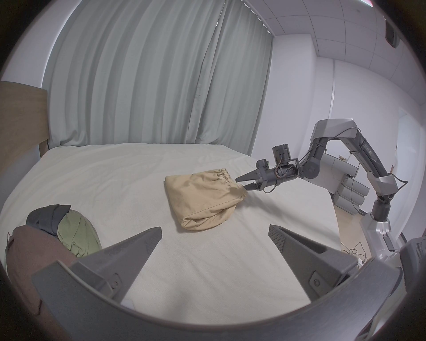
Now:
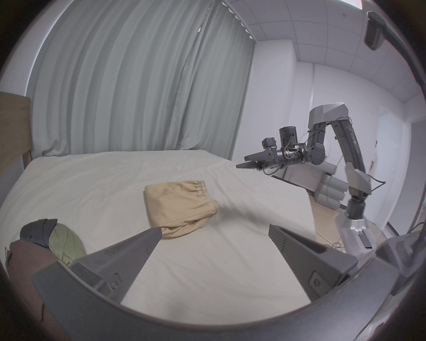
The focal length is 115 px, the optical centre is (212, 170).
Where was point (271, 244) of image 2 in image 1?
hidden
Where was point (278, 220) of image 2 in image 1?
[303, 218]
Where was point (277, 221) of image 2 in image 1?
[303, 218]
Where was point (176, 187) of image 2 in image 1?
[198, 179]
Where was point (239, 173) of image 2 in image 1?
hidden
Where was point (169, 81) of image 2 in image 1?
[189, 74]
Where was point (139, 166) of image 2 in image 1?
[159, 157]
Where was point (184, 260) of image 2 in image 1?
[209, 255]
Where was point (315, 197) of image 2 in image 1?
[334, 200]
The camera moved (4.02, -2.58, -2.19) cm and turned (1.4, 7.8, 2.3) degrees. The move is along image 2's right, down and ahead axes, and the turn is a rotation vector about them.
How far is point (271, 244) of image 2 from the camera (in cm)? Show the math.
Same point in image 1: hidden, so can't triangulate
Depth by eye ≈ 31.6 cm
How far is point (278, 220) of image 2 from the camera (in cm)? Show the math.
Same point in image 1: (303, 218)
Lens distortion: too large to triangulate
Depth by eye ≈ 43.9 cm
